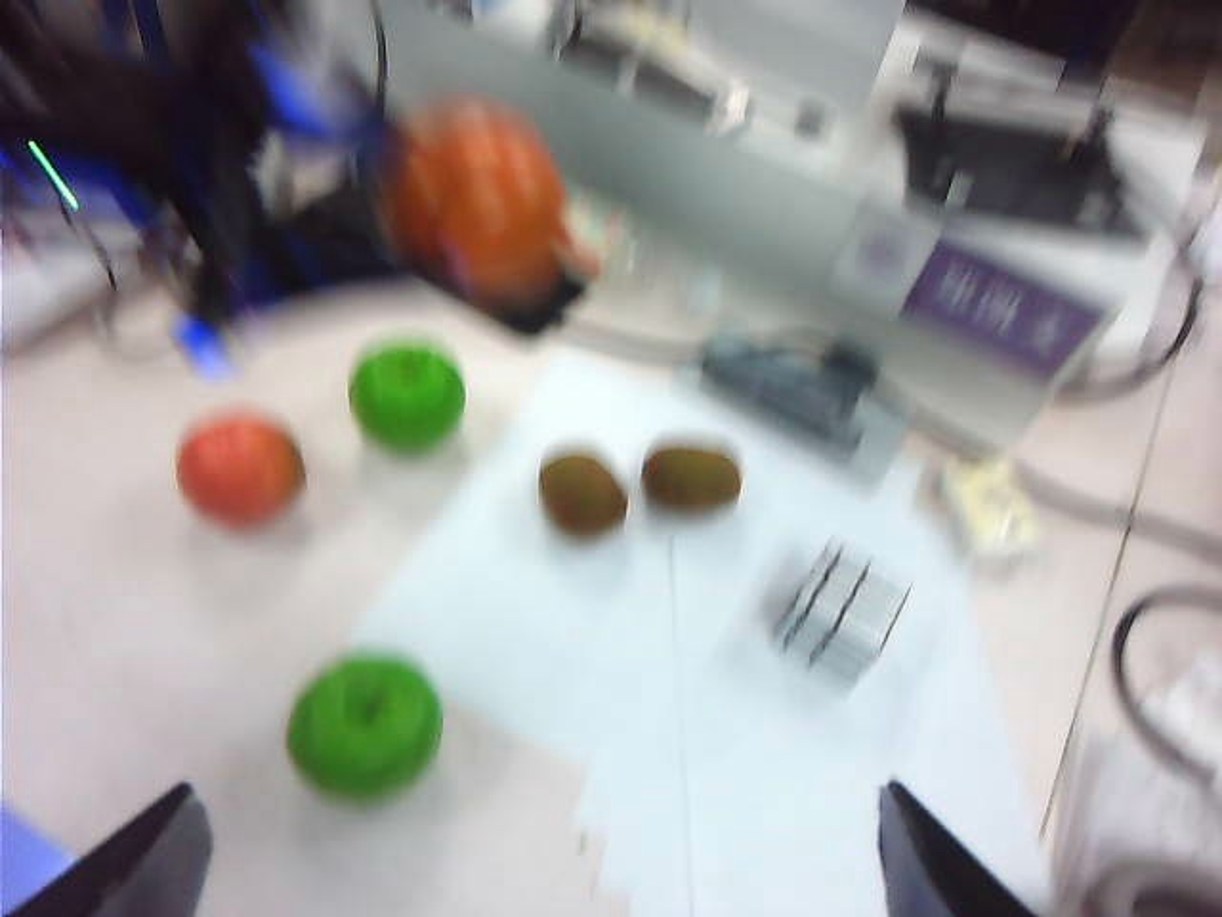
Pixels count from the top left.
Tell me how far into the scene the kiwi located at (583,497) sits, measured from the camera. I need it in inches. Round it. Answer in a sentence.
The kiwi located at (583,497) sits about 23 in away.
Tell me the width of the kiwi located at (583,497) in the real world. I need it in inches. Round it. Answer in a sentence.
It's about 2 in across.
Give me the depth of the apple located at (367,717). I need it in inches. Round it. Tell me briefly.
Looks like 18 in.
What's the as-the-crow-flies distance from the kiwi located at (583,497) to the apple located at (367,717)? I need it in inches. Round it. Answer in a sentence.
They're about 8 in apart.
